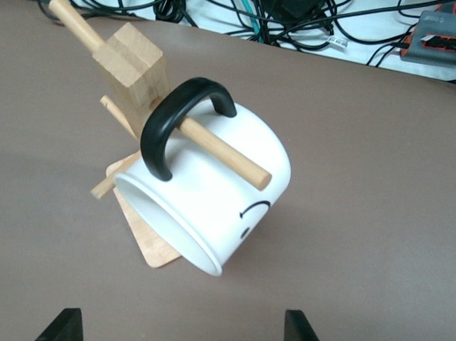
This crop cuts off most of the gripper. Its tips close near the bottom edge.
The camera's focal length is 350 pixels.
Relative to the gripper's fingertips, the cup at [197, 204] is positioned 0.01 m to the right, 0.06 m up and 0.04 m forward.
